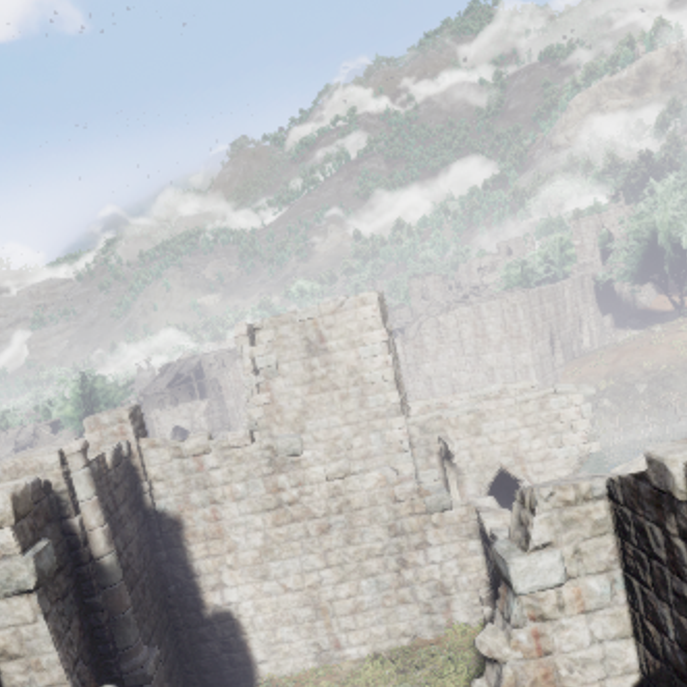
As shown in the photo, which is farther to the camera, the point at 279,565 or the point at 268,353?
the point at 268,353

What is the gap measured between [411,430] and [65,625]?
15923mm

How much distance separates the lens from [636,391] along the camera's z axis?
47.2 metres

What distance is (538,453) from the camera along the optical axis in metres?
23.1

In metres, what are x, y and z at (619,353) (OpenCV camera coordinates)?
(19.84, 1.21, 51.71)

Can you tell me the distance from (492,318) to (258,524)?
34.9 meters

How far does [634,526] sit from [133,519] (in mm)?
12288

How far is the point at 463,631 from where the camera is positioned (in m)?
17.2

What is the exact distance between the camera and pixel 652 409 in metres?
44.3

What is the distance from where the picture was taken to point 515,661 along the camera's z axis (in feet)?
28.3

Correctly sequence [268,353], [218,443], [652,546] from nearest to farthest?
[652,546] → [218,443] → [268,353]

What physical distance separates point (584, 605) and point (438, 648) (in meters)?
9.89

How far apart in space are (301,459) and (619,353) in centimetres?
4006

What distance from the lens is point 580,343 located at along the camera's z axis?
186ft

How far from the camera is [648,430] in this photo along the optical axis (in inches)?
1649

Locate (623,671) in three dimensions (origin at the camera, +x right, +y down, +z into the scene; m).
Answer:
(3.62, 4.33, 8.74)

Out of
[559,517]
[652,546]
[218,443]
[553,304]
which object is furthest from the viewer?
[553,304]

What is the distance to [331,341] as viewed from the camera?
2241 cm

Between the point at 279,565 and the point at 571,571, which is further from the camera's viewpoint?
the point at 279,565

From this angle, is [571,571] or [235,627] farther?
[235,627]

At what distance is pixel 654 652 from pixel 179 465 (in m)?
12.4

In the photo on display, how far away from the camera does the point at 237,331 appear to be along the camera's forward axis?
26871 mm

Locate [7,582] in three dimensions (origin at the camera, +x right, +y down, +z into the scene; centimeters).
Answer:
(-456, 325, 821)
